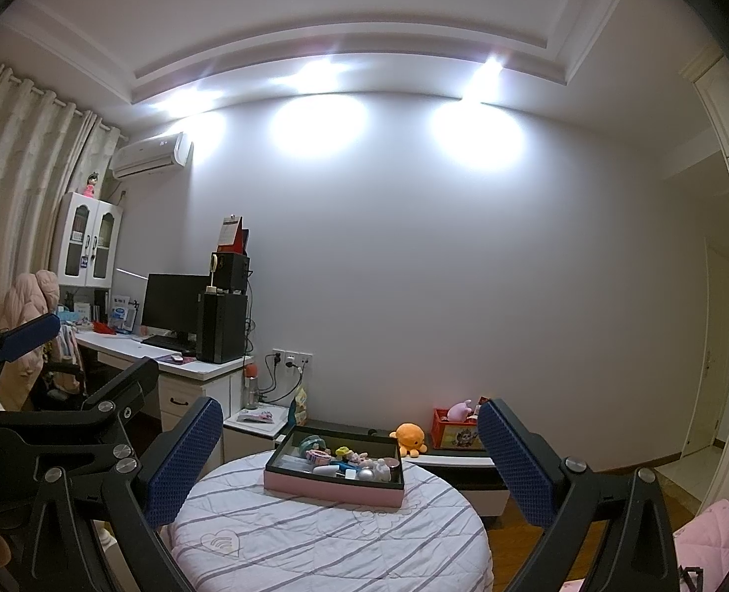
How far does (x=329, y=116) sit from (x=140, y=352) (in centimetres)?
188.1

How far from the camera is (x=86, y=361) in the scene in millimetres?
1439

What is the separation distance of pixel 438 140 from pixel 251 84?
1341 mm

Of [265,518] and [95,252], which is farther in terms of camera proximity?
[95,252]

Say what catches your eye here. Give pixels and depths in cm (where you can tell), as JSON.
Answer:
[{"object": "orange plush", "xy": [411, 438], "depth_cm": 133.9}, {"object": "red box", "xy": [456, 433], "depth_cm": 140.5}, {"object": "pink quilt", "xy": [716, 534]}, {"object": "low dark bench", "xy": [454, 457], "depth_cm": 130.3}, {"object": "white desk", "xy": [191, 368], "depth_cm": 124.6}]

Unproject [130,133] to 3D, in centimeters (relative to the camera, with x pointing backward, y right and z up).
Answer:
(-199.0, -221.7, 163.2)

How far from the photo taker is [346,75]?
1621 mm

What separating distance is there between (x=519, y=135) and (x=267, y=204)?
174.9 cm

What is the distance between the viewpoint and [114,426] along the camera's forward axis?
79 millimetres

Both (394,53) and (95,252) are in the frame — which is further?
(95,252)

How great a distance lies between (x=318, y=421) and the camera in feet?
5.431

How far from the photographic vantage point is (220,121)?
1894mm

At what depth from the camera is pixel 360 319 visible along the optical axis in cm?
169.9

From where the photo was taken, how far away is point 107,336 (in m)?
1.542

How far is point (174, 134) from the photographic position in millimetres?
1749

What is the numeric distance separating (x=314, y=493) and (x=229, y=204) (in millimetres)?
1833

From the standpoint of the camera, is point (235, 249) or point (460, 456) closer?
point (460, 456)

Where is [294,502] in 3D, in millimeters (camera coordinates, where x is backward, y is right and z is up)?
(-475, -128, -390)
